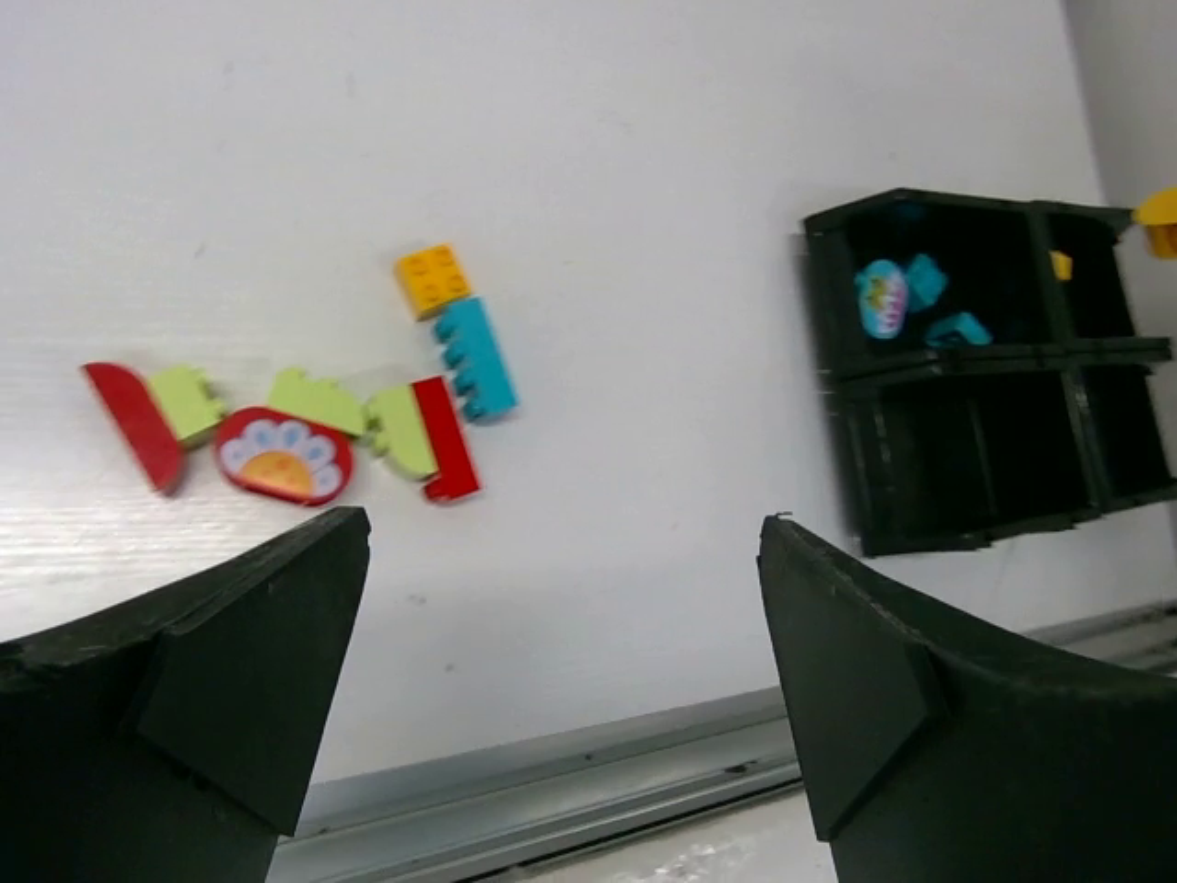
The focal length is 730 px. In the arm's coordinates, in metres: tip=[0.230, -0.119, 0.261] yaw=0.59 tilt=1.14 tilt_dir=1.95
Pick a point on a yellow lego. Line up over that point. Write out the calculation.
Yellow lego: at (431, 276)
Spot straight below the gripper: (378, 571)
Error right in the image ≈ 0.015 m
Error up in the image ≈ 0.159 m
Image right, in the arm's axes = (cos(yaw), sin(yaw)) = (cos(0.59), sin(0.59)) = (0.831, 0.556)
Image up, in the arm's axes = (-sin(yaw), cos(yaw)) = (-0.556, 0.831)
Move = error right * image right + error up * image up = 0.015 * (0.831, 0.556) + 0.159 * (-0.556, 0.831) = (-0.076, 0.140) m
Goal = tip + move = (0.230, -0.119) + (-0.076, 0.140) = (0.154, 0.021) m
Length of the move = sqrt((-0.076)^2 + 0.140^2) = 0.159 m
Lined up already (within 0.02 m)? 0.159 >= 0.02, so no
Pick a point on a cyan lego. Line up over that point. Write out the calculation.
Cyan lego: at (464, 330)
Spot straight below the gripper: (378, 571)
Error right in the image ≈ 0.032 m
Error up in the image ≈ 0.127 m
Image right, in the arm's axes = (cos(yaw), sin(yaw)) = (cos(0.59), sin(0.59)) = (0.831, 0.556)
Image up, in the arm's axes = (-sin(yaw), cos(yaw)) = (-0.556, 0.831)
Move = error right * image right + error up * image up = 0.032 * (0.831, 0.556) + 0.127 * (-0.556, 0.831) = (-0.044, 0.123) m
Goal = tip + move = (0.230, -0.119) + (-0.044, 0.123) = (0.186, 0.004) m
Length of the move = sqrt((-0.044)^2 + 0.123^2) = 0.131 m
Lined up already (within 0.02 m)? 0.131 >= 0.02, so no
